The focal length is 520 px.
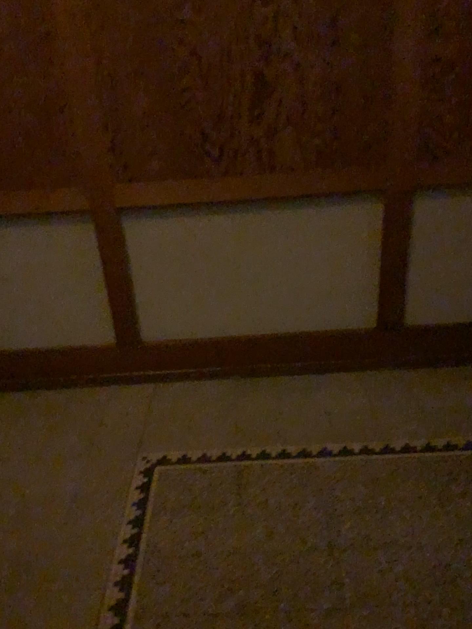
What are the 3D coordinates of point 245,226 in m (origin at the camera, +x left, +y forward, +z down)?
(-0.05, 2.31, -0.36)

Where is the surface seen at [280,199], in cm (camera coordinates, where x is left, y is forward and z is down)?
(-20, 225, -47)

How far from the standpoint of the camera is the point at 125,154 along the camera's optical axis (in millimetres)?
2152

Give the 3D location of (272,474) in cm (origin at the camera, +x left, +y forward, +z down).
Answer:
(-14, 198, 63)

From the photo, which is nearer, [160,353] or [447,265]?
[447,265]

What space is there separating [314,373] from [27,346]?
4.64 ft

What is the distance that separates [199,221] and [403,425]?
123cm

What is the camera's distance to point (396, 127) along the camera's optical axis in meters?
2.12

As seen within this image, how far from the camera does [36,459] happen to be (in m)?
2.15

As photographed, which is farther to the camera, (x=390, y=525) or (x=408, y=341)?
(x=408, y=341)

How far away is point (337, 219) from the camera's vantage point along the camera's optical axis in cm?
230

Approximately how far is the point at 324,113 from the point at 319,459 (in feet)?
4.50

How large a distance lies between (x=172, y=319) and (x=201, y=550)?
1112mm

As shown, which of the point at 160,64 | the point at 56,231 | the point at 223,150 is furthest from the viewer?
the point at 56,231

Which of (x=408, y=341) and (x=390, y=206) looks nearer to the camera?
(x=390, y=206)

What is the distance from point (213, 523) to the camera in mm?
1783

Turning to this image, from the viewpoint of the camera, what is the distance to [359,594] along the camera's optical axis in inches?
59.5

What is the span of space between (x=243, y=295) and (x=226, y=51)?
3.37ft

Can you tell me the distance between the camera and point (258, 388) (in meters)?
2.51

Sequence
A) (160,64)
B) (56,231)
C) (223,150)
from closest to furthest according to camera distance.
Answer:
(160,64) < (223,150) < (56,231)

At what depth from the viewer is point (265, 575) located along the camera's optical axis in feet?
5.21

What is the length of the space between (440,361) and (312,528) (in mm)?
1205

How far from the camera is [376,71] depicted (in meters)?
2.03
